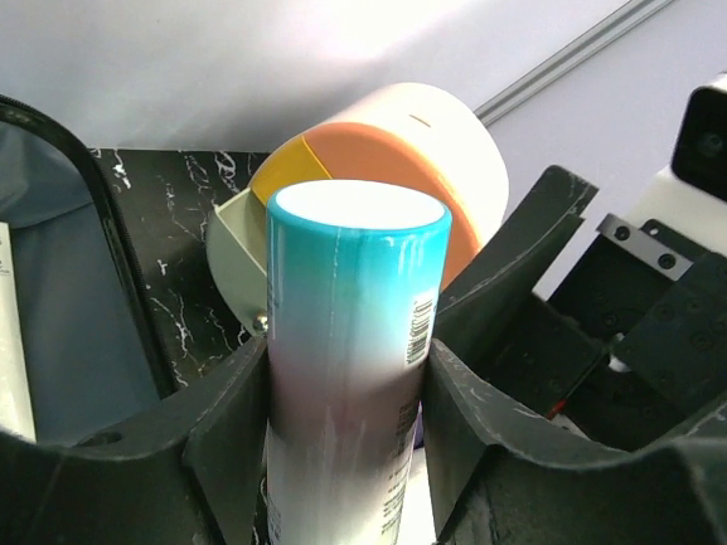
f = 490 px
Guess how far the spot at (61,86) is from the lens. Measure in centimeters.
I'd say 37.3 cm.
Give me the range from the camera to the spot at (582,95). Measure in centimeters.
I'd say 75.6 cm.
in the picture how much farther away the spot at (68,258) is than the spot at (520,541)
Measure in centimeters.
28.1 cm farther.
What is the distance between the camera and the spot at (213,389)? Measure in centimeters.
Roughly 9.8 cm.
Depth to the spot at (168,312), please. Measure in centimeters.
Its depth is about 45.7 cm.
